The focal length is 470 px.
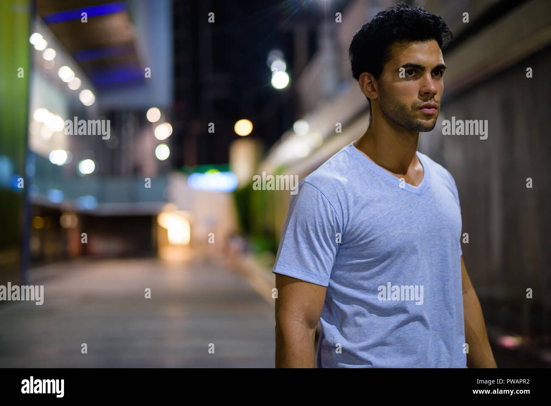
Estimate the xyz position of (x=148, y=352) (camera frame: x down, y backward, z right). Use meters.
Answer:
(1.58, -5.02, -1.34)

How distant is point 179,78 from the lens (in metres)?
33.7

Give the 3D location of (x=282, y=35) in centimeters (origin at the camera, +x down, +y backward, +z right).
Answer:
(-321, -910, 14)

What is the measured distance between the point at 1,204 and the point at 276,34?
4800 millimetres

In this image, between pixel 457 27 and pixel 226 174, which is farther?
pixel 226 174

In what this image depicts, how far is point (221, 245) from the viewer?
88.1 feet

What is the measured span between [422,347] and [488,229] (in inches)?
137

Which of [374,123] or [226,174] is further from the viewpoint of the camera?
[226,174]

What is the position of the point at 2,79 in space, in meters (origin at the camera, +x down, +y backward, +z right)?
(-1.76, -6.77, -3.90)

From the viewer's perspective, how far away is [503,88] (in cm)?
418

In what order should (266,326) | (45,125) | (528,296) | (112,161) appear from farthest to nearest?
1. (112,161)
2. (45,125)
3. (266,326)
4. (528,296)

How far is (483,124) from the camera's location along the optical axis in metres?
4.57

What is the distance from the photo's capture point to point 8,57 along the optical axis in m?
7.07

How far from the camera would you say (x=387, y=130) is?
4.57ft

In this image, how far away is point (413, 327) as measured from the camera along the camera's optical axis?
1.33 meters

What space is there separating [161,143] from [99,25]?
790 inches

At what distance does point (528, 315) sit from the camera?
3920 mm

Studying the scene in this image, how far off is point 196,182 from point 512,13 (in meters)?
30.2

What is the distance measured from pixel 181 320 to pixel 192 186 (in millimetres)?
25901

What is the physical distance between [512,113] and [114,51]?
509 inches

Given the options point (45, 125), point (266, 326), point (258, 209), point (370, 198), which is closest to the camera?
point (370, 198)

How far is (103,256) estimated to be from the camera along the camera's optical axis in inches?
1233

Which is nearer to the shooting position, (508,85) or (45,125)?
(508,85)
